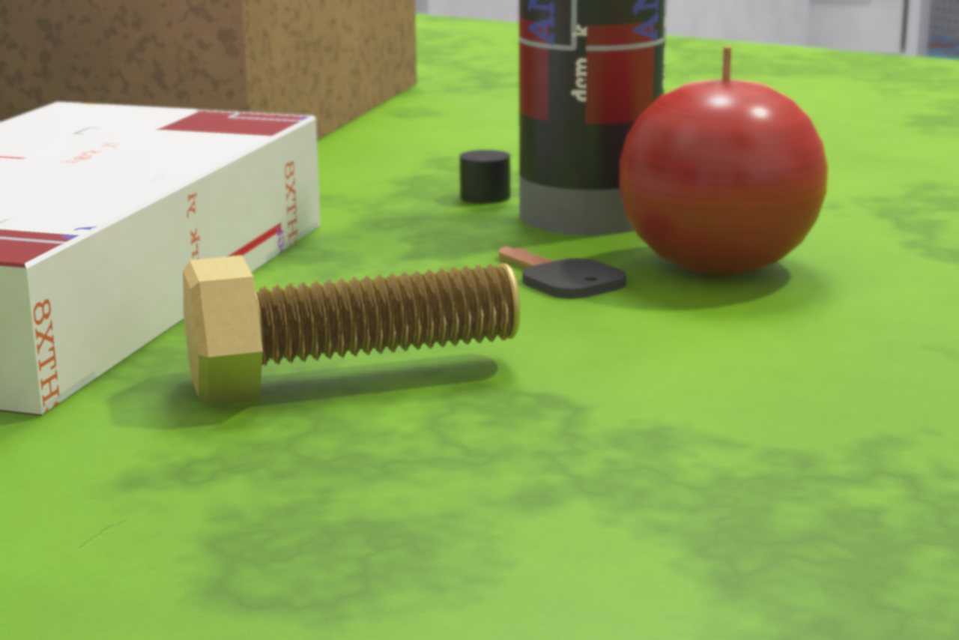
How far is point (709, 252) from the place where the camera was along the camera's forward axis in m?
0.46

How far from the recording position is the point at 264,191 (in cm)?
49.2

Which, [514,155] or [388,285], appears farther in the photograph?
[514,155]

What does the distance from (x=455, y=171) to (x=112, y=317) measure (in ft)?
0.74

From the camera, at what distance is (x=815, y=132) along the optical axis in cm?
46.8

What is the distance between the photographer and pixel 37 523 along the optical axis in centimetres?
32.7

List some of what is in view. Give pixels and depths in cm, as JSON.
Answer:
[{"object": "key", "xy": [565, 274], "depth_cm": 47.4}, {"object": "box", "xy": [131, 228], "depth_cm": 41.5}]

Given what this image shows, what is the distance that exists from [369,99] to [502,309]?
0.33 metres

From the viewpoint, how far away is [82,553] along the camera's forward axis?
0.32m

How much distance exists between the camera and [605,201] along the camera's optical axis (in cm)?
52.2

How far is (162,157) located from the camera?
0.47m

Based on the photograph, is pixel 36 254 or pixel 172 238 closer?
pixel 36 254

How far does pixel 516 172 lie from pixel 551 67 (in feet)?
0.33

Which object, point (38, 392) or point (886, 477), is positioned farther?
point (38, 392)

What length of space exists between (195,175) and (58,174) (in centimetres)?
3.9

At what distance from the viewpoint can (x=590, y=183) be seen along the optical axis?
519mm

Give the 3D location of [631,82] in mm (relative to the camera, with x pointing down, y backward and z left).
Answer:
(-75, -512, -48)

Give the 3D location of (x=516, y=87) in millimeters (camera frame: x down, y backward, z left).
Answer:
(-111, -771, -18)
